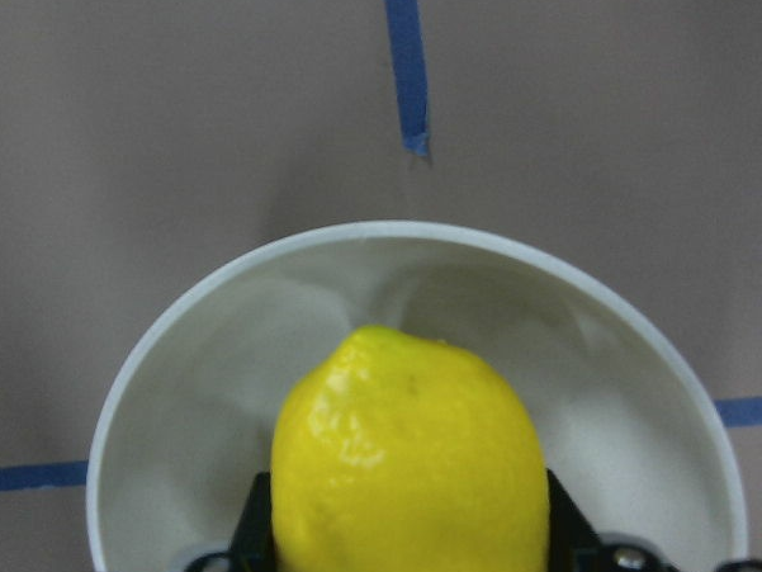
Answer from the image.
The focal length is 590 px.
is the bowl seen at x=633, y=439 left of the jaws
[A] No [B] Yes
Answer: [A]
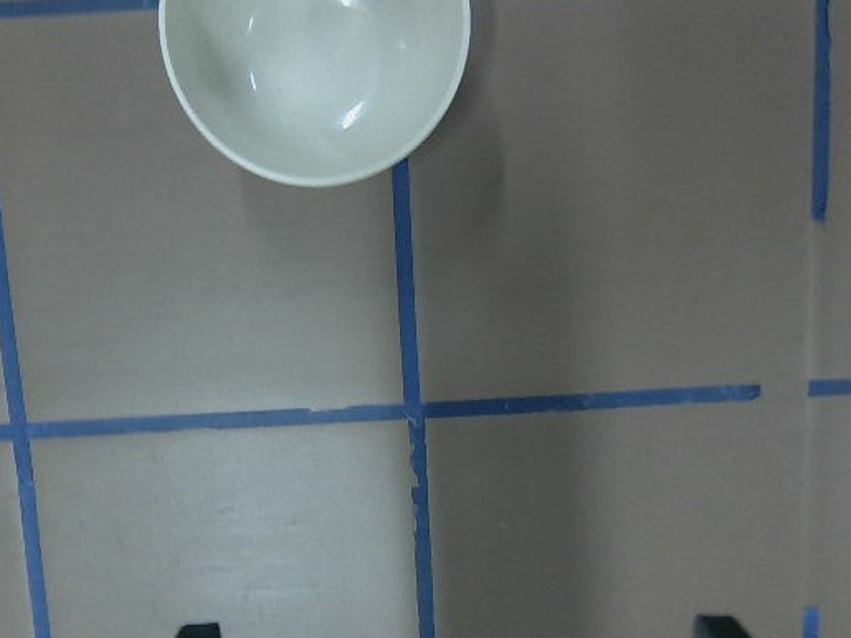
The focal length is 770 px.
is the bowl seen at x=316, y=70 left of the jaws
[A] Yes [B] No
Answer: [A]
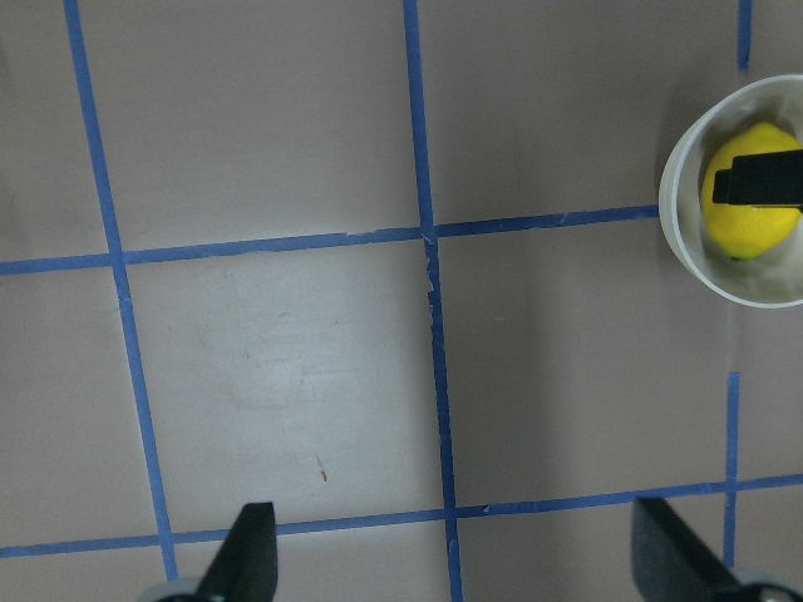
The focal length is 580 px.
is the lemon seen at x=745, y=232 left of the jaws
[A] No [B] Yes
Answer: [A]
